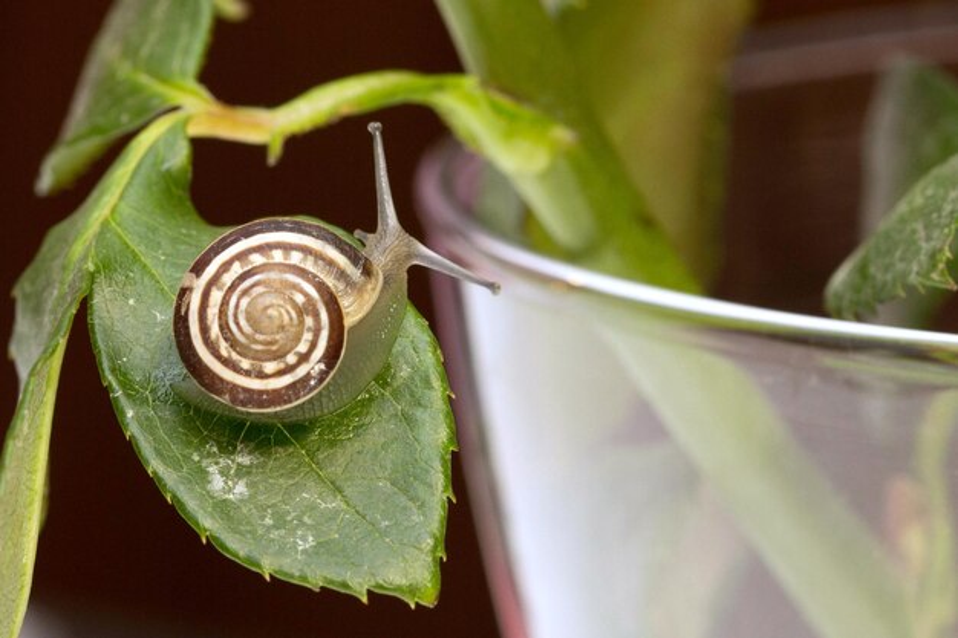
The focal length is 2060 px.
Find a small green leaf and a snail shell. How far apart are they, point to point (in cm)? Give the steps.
Small green leaf: at (221, 462), depth ≈ 14.6 cm
Snail shell: at (296, 311), depth ≈ 15.6 cm
Difference in the image plane ≈ 1.2 cm
Depth difference = 15.6 - 14.6 = 1.0 cm
Total distance = sqrt(difference in the image plane^2 + depth difference^2) = sqrt(1.2^2 + 1.0^2) = 1.6 cm
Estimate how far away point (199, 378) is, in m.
0.149
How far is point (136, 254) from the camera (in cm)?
15.5
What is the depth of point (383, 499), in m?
0.145
